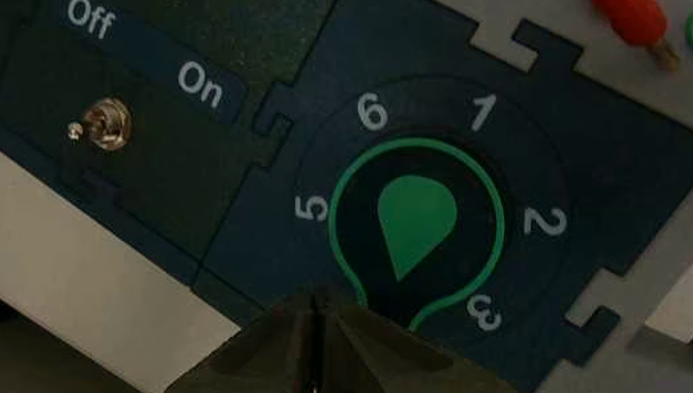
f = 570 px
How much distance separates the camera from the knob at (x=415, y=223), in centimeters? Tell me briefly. The camera is separated from the knob at (x=415, y=223) by 13.5 centimeters.
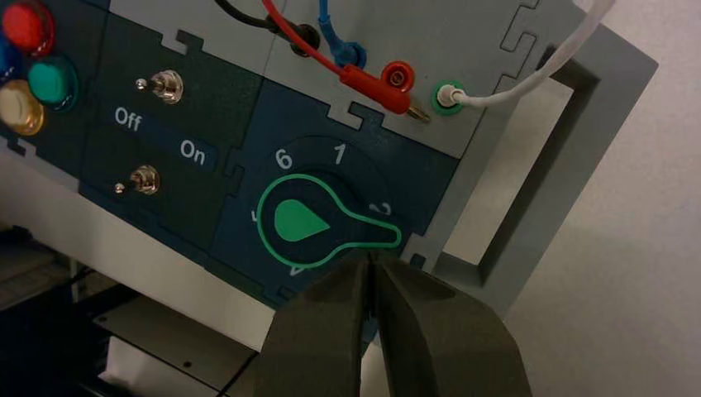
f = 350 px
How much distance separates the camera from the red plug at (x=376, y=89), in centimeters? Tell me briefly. The camera is separated from the red plug at (x=376, y=89) by 12.5 centimeters.
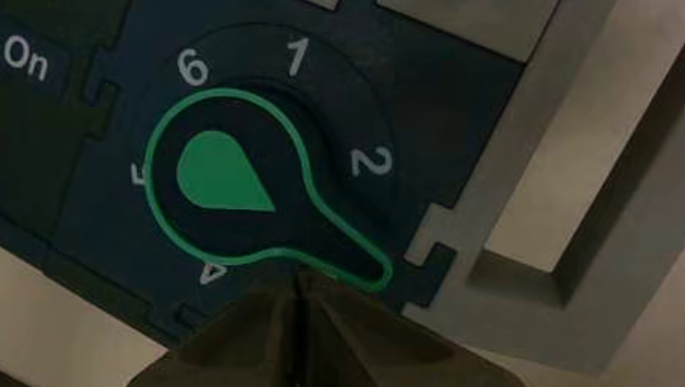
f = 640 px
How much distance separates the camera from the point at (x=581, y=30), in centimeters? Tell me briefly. The camera is separated from the point at (x=581, y=30) by 14.5 centimeters.
